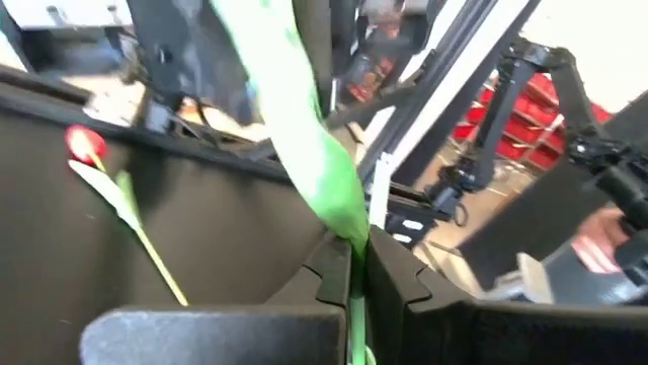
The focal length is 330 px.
Locate a long leaf with one point. (Use "unknown" if it's out of view.)
(303, 132)

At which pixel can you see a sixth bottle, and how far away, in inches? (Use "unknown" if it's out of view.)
unknown

